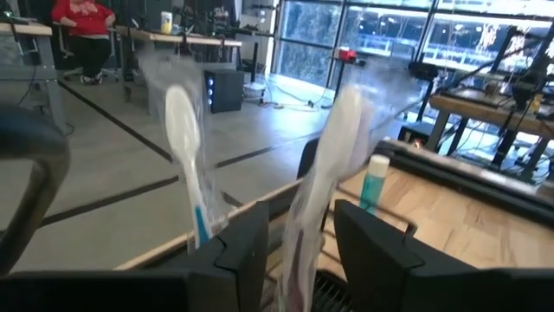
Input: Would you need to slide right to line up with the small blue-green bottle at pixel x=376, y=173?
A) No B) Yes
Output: B
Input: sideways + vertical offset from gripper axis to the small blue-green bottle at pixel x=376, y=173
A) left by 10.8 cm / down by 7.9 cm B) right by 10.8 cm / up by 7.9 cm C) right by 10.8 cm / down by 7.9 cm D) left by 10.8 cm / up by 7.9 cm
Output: C
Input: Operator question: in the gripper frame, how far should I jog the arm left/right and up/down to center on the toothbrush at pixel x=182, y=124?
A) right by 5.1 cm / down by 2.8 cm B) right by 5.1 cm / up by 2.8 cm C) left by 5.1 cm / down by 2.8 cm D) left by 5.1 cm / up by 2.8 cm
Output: D
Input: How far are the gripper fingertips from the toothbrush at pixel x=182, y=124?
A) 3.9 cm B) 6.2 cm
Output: B
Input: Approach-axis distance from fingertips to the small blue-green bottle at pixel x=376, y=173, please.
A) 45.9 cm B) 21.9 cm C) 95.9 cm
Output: B
